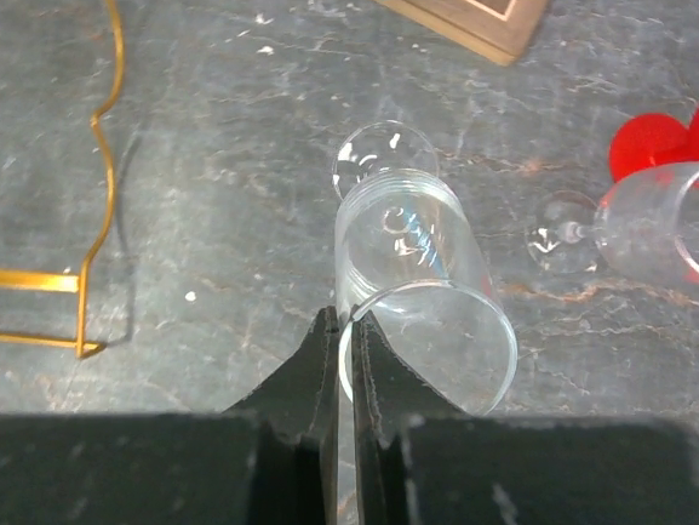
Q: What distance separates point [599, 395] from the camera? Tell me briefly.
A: 43.1 cm from the camera.
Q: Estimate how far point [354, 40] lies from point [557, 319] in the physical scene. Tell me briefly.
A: Roughly 28.0 cm in a straight line.
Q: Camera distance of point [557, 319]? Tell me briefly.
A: About 42.8 cm from the camera.
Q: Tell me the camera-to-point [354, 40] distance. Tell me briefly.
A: Depth: 41.5 cm.
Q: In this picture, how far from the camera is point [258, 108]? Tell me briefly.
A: 41.3 cm from the camera.
